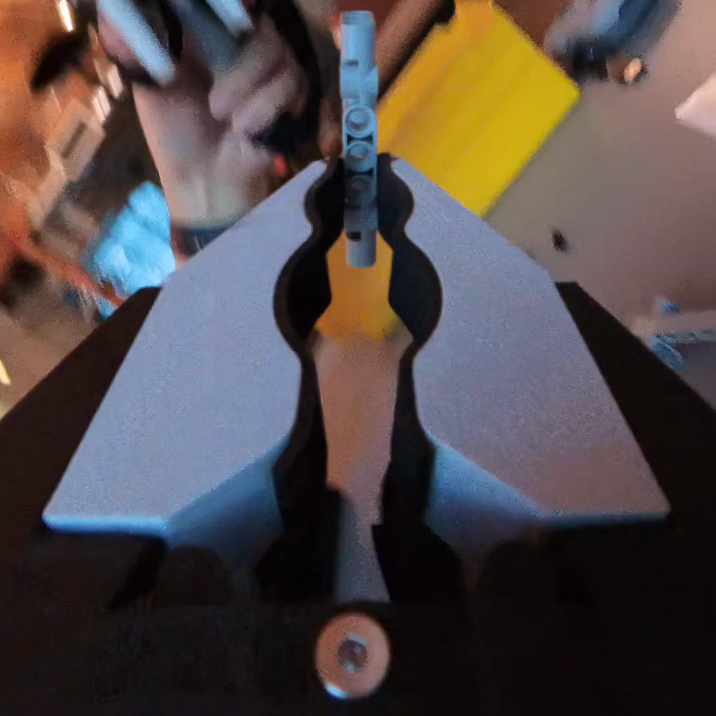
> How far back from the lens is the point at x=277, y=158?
31.5 centimeters
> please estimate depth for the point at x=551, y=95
44.8 centimeters
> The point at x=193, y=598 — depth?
6.3 centimeters
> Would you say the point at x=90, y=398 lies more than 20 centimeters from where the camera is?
no
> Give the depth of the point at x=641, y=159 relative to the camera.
33.4 centimeters
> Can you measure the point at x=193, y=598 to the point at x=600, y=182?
36.1 centimeters
